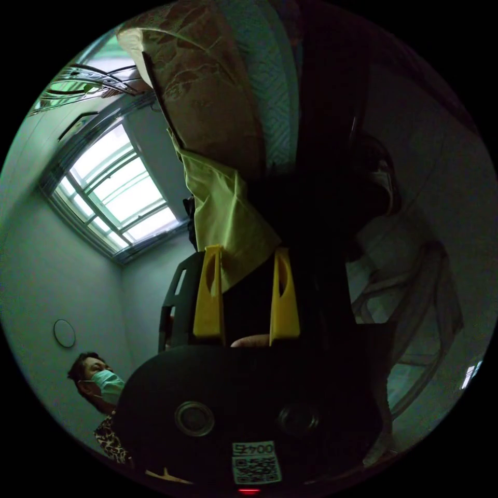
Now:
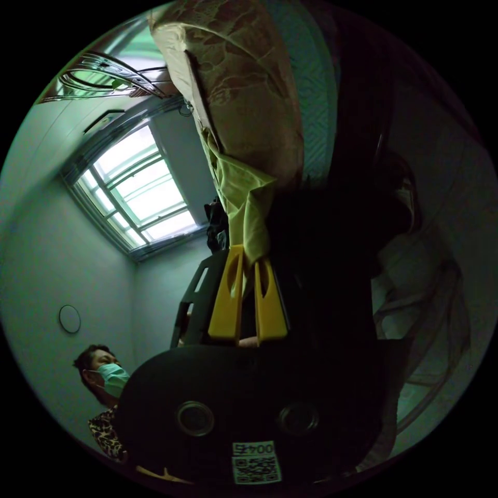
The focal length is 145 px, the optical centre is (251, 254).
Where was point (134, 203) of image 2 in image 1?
[113, 205]
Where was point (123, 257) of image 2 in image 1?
[107, 262]
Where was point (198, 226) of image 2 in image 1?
[180, 222]
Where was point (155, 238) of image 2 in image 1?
[137, 238]
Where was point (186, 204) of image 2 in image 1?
[165, 200]
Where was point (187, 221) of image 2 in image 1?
[168, 218]
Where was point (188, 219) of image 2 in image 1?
[169, 215]
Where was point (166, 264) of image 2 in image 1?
[151, 264]
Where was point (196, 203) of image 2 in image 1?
[175, 199]
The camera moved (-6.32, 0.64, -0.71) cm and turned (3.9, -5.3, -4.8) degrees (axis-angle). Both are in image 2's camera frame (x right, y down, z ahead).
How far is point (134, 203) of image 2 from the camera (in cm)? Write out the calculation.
Same point in image 1: (113, 205)
Lens distortion: too large to triangulate
Depth ≈ 280.3 cm
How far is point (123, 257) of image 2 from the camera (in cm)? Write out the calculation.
Same point in image 1: (107, 262)
Lens distortion: too large to triangulate
Depth ≈ 316.6 cm
